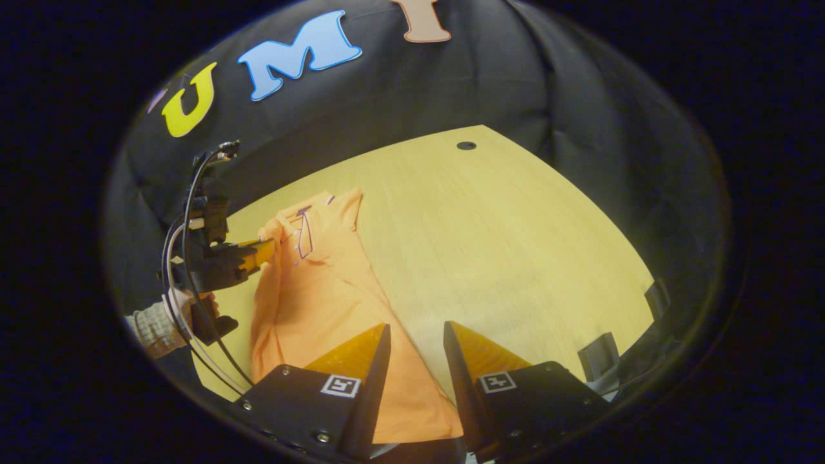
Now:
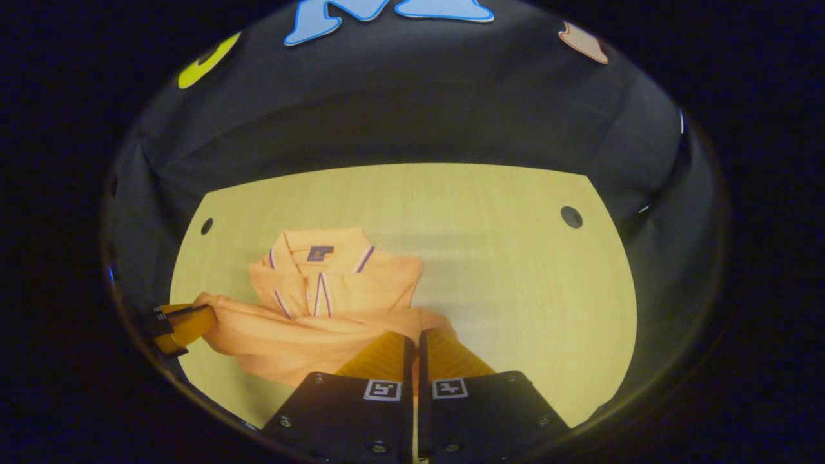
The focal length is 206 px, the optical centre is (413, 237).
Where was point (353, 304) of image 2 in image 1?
[323, 223]
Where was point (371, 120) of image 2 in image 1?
[319, 139]
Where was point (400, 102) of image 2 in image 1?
[331, 123]
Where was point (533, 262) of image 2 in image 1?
[436, 173]
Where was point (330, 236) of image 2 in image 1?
[309, 204]
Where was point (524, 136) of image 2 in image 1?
[413, 116]
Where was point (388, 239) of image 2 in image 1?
[343, 193]
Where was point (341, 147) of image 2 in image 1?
[307, 161]
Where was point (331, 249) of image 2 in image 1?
[310, 208]
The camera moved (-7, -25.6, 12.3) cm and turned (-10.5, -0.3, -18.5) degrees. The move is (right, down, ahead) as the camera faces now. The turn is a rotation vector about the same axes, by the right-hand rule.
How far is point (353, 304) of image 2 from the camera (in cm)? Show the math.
In image 1: (323, 223)
Lens distortion: too large to triangulate
Estimated depth ≈ 25.0 cm
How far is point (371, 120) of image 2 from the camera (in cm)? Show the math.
In image 1: (319, 139)
Lens distortion: too large to triangulate
Estimated depth ≈ 31.1 cm
